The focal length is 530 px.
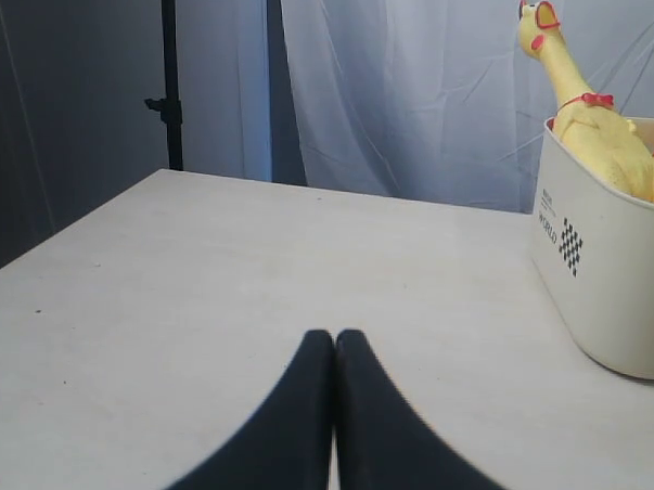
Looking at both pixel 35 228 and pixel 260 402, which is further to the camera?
pixel 35 228

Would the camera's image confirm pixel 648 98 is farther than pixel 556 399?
Yes

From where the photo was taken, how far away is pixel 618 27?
26.22 inches

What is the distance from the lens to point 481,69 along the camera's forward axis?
2.468ft

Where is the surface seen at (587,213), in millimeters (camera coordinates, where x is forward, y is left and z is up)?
(402, -195, 24)

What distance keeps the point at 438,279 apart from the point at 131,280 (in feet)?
0.983

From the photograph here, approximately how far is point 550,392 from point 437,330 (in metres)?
0.100

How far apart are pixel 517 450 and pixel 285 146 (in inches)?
32.91

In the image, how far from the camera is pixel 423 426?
0.081 meters

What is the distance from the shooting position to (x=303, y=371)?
9.6 cm

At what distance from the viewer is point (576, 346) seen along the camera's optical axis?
0.447m

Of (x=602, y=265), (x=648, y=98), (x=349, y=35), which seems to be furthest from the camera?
(x=349, y=35)

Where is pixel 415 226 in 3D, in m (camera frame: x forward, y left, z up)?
(0.639, -0.107, 0.023)

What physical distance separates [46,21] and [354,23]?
2.308 feet

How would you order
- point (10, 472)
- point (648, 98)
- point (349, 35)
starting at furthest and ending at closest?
1. point (349, 35)
2. point (648, 98)
3. point (10, 472)

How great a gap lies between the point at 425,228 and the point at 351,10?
1.286 ft

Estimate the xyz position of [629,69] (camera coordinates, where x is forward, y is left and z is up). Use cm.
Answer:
(69.0, -39.3, 22.8)

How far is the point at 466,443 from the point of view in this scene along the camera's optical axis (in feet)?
1.171

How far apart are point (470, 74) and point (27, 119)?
1.035 meters

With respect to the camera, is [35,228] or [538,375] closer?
[538,375]

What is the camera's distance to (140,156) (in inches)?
47.12

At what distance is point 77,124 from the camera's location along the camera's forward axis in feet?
3.989

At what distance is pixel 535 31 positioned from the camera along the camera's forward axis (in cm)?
55.3
